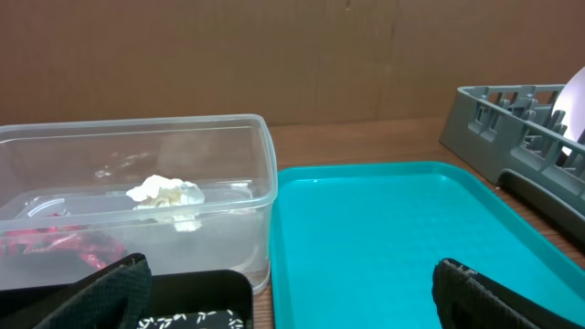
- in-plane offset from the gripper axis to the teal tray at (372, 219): Right 9.8 cm; down 15.0 cm
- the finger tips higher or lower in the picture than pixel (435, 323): Higher
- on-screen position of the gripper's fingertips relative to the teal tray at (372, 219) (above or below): Below
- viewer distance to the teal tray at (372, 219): 36.7 cm
